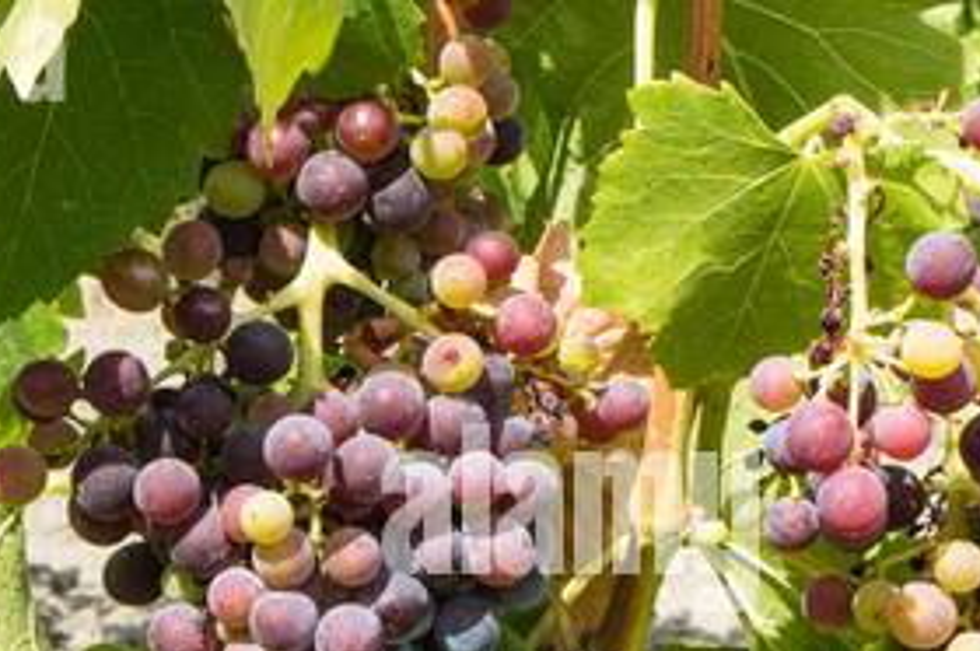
What is the depth value of the grape stem located at [313, 302] (mm)? No need to be exact. Digits only. 624
